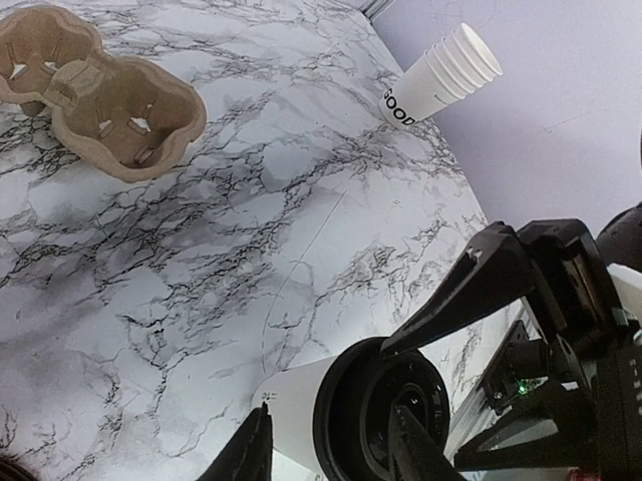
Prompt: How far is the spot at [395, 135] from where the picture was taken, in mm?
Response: 479 mm.

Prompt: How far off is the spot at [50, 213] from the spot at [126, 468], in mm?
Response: 178 mm.

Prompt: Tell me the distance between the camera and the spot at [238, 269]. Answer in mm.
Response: 259 mm.

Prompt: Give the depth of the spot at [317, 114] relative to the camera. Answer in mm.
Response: 386 mm.

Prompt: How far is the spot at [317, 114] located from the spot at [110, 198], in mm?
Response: 259 mm.

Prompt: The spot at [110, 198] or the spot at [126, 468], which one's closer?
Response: The spot at [126, 468].

